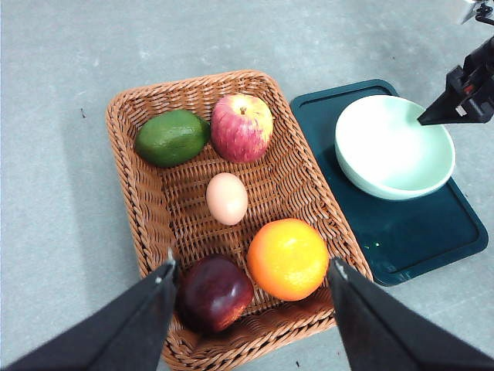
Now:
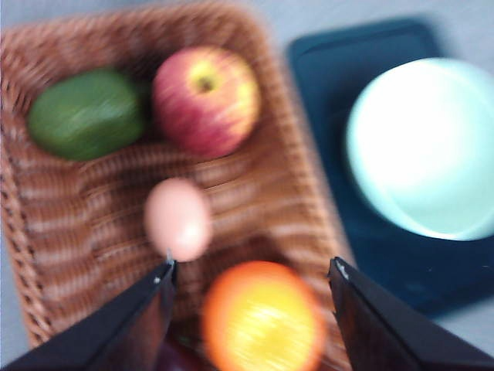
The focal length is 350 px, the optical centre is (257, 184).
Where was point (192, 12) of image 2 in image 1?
[231, 78]
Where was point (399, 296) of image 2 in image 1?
[391, 257]
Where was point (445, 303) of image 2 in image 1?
[428, 262]
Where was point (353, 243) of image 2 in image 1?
[350, 221]
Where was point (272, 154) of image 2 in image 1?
[286, 157]
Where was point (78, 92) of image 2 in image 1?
[168, 120]
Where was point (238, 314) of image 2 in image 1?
[274, 241]
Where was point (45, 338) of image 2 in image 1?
[150, 259]
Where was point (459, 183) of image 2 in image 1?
[420, 175]
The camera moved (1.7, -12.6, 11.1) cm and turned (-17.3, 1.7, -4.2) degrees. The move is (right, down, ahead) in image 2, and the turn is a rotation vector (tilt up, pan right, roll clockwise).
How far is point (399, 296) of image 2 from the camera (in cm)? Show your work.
In image 1: (391, 257)
Lens distortion: small
Corrected for the turn = (391, 257) rotated by (17.3, -1.7, 4.2) degrees = (375, 159)
Shift in y = 159 − 296 = -137 px
Pixels from centre = 159 − 184 = -25 px
Depth = (focal length × move down − pixels from centre × move ahead) / shift = (350 × (-12.6) − (-25) × 11.1) / (-137) = (-4410 − (-277.5)) / (-137) = -4132.5 / (-137) = 30.2 cm
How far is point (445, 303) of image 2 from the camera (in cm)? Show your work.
In image 1: (428, 262)
Lens distortion: small
Corrected for the turn = (428, 262) rotated by (17.3, -1.7, 4.2) degrees = (409, 166)
Shift in y = 166 − 303 = -137 px
Pixels from centre = 166 − 184 = -18 px
Depth = (focal length × move down − pixels from centre × move ahead) / shift = (350 × (-12.6) − (-18) × 11.1) / (-137) = (-4410 − (-199.8)) / (-137) = -4210.2 / (-137) = 30.7 cm
